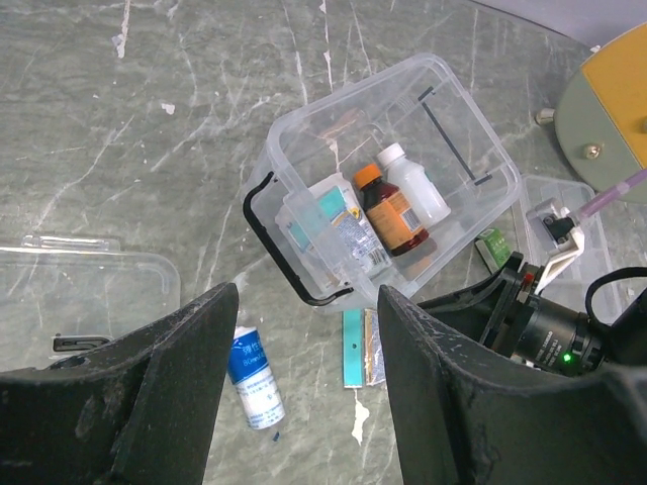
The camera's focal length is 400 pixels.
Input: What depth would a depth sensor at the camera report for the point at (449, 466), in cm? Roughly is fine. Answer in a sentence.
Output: Its depth is about 7 cm.
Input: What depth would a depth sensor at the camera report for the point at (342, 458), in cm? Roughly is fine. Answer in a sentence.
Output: Its depth is about 37 cm.
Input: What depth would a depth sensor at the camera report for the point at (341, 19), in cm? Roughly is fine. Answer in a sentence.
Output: Its depth is about 51 cm.
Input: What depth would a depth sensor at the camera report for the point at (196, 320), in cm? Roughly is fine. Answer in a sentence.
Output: Its depth is about 10 cm.
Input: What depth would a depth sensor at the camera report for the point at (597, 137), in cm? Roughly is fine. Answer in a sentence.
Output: Its depth is about 55 cm.
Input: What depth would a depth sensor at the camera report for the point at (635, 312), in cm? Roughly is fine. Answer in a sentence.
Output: Its depth is about 26 cm.
